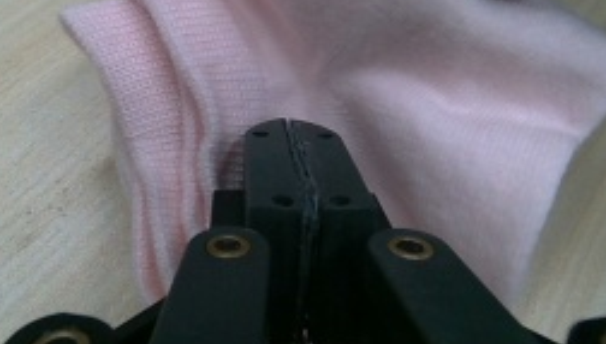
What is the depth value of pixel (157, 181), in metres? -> Roughly 0.091 metres from the viewpoint.
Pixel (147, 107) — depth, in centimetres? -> Somewhere near 8.9 centimetres.
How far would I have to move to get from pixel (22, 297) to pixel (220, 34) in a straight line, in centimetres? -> I'd say 6.4 centimetres.
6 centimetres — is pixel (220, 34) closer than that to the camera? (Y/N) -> N
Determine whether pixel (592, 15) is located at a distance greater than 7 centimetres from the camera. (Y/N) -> Y
